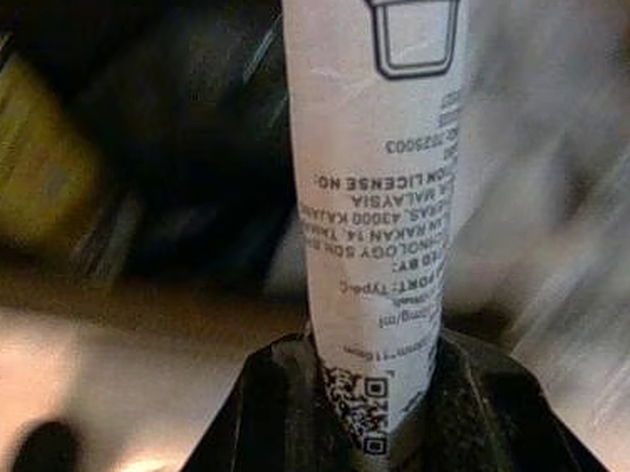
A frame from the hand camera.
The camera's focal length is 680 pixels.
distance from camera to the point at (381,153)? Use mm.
about 63 millimeters
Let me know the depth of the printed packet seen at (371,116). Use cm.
about 6.2 centimeters
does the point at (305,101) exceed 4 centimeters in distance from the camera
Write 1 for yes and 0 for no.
1
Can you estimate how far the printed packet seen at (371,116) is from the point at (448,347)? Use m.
about 0.032 meters
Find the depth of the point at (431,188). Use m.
about 0.065 meters
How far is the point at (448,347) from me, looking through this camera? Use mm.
about 80 millimeters
